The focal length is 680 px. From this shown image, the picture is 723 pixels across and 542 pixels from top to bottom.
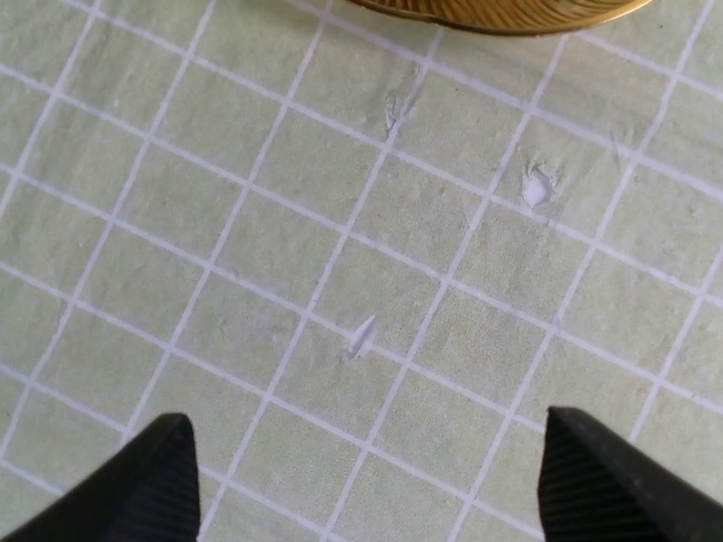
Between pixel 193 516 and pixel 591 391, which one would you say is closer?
pixel 193 516

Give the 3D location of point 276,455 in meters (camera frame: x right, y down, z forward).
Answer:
(-0.037, 0.081, 0.297)

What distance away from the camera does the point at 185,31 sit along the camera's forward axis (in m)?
0.307

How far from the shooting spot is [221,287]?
0.301 metres

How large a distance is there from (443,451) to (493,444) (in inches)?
0.85

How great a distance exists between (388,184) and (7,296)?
0.582 ft

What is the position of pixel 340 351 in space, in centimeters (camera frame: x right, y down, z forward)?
(-0.9, 3.5, 29.7)

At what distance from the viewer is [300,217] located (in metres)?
0.301

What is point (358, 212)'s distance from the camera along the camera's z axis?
0.300 meters

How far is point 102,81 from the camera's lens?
0.307m

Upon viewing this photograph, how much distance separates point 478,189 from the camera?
0.298 metres

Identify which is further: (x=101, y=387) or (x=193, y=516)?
(x=101, y=387)

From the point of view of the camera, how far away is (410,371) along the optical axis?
296mm

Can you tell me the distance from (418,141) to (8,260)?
0.190 meters

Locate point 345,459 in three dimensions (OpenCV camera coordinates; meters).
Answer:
(-0.007, 0.082, 0.295)

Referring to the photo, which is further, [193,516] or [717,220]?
[717,220]

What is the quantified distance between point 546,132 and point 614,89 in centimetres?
3.4

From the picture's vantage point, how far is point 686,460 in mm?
288

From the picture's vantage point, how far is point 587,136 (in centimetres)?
29.7

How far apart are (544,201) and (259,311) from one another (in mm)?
132

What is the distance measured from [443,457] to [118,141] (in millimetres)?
200
